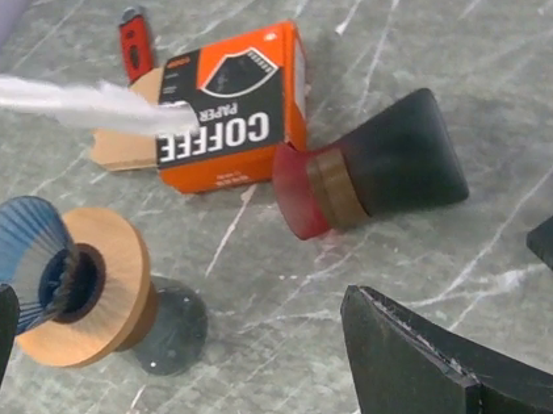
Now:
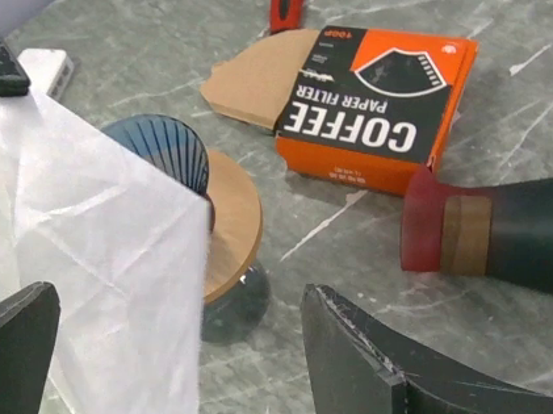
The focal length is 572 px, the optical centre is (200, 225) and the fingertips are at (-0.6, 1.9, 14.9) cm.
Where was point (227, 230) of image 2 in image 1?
[117, 269]
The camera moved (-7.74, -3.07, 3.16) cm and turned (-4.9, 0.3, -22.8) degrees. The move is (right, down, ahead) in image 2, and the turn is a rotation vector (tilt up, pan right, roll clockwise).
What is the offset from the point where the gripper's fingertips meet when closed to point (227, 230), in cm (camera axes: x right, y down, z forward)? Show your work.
Same point in image 1: (117, 269)
Lens distortion: small
With the camera's turn undone = (117, 269) rotated by (4.9, -0.3, 22.8) degrees = (113, 185)
Shift in x = 113 - 227 = -114 px
Pixels from centre = 113 - 200 = -87 px
Depth = (focal length * move right - pixels from centre * move ahead) / shift = (572 * (-7.74) - (-87) * 3.16) / (-114) = (-4427.28 - (-274.92)) / (-114) = -4152.36 / (-114) = 36.4 cm
Right of the camera = (x - centre x) * depth / focal length = (227 - 200) * 36.4 / 572 = 1.7 cm
Down from the camera = (y - centre y) * depth / focal length = (230 - 225) * 36.4 / 572 = 0.3 cm
From the fingertips = (right, down, depth) - fingertips = (1.7, 0.3, 36.4) - (-0.6, 1.9, 14.9) = (2.3, -1.6, 21.5) cm
If I closed now, would that point be between the fingertips? no
